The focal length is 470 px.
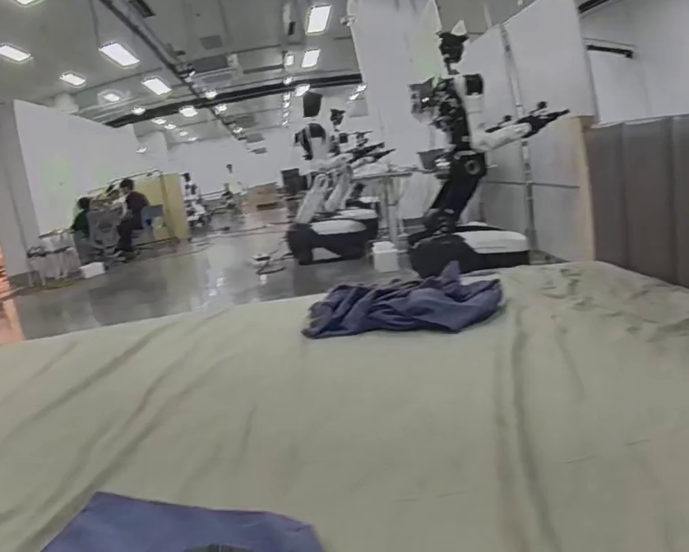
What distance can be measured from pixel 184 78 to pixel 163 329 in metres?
8.215

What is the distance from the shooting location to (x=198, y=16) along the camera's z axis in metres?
7.766

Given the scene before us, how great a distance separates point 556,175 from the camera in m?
3.069

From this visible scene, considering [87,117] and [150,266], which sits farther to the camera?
[87,117]

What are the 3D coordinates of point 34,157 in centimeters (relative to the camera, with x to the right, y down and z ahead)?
(-471.9, -210.4, 618.8)

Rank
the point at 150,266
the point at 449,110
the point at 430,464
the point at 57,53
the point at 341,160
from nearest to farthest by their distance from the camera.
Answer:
the point at 430,464 → the point at 449,110 → the point at 341,160 → the point at 150,266 → the point at 57,53

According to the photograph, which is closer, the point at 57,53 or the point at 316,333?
the point at 316,333

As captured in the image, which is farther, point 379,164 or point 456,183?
point 379,164

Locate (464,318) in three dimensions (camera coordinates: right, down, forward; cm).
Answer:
(20.6, 6.6, 78.9)

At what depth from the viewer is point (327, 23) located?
7425 millimetres

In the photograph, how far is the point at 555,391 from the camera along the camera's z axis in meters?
0.514

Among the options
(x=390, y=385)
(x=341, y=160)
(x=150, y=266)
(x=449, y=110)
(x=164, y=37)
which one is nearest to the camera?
(x=390, y=385)

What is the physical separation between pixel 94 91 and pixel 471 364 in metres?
8.824

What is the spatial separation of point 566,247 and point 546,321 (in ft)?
8.660

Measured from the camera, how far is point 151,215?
23.143 ft

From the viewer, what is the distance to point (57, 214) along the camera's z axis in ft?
21.686

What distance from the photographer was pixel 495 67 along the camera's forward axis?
3.562 metres

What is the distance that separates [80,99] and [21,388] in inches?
334.63

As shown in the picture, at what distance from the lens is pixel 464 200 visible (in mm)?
2796

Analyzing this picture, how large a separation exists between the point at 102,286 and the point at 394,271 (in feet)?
11.166

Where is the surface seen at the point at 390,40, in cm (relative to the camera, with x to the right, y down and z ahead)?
(78.0, -325.0, 612.2)

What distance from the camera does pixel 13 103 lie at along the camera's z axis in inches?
232.76

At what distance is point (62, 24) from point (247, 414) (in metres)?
8.515
